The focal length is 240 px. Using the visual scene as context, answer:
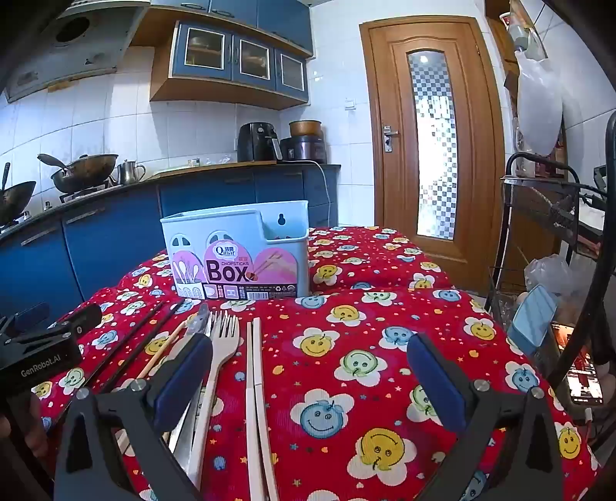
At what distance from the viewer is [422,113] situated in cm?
110.8

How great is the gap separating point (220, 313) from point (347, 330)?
12.7cm

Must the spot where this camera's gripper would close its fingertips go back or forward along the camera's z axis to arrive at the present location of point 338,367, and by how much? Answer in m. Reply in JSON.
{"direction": "forward", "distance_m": 0.035}

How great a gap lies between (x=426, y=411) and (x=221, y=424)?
0.429 feet

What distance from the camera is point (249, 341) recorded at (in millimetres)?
198

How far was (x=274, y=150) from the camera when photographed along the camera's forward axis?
4.049ft

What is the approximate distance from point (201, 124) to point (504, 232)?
1587 mm

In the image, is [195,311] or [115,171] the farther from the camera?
[115,171]

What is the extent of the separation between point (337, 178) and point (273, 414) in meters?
1.682

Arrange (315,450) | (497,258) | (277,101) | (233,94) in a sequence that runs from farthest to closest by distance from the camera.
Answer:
(277,101)
(233,94)
(497,258)
(315,450)

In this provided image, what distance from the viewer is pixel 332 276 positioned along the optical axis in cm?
32.8

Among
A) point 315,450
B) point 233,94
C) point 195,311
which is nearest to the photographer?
point 315,450

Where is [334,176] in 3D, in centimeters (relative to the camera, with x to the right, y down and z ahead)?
(18.3, -65.0, 159.4)

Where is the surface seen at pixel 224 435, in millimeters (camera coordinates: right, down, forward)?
(-52, 103, 112)

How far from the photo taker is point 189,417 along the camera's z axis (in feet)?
0.397

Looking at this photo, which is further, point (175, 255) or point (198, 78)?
point (198, 78)

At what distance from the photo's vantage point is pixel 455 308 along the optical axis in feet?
0.720

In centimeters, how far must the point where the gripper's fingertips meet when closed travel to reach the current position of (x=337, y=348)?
6.7

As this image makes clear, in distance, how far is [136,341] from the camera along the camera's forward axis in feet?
0.643

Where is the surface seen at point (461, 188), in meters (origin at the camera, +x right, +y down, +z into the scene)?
(0.922, -0.480, 1.151)

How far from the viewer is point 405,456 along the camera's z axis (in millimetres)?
90

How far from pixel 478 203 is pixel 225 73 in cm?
162.8

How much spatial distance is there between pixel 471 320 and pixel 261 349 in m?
0.205

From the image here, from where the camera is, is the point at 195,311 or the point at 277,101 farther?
the point at 277,101

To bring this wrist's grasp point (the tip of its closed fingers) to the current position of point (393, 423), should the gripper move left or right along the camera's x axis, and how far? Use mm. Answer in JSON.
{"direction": "right", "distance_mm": 50}

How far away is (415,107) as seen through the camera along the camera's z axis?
1.117m

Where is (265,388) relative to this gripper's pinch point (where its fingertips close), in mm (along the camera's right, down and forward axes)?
(-32, 49, 22)
